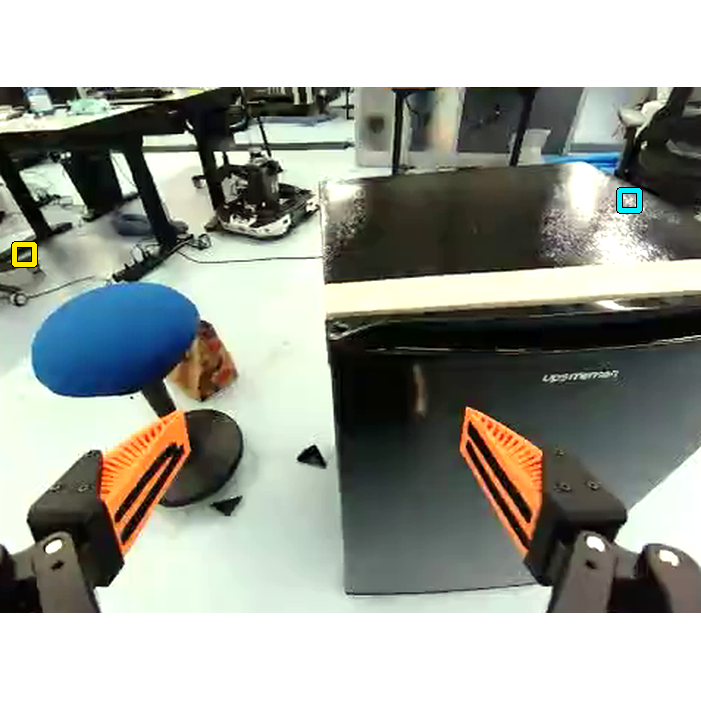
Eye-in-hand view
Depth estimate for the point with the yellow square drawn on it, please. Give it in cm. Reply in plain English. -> Close to 227cm.
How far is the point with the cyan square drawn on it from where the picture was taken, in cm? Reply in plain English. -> I'd say 48cm.
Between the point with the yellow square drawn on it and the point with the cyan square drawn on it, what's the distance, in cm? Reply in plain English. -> Close to 326cm.
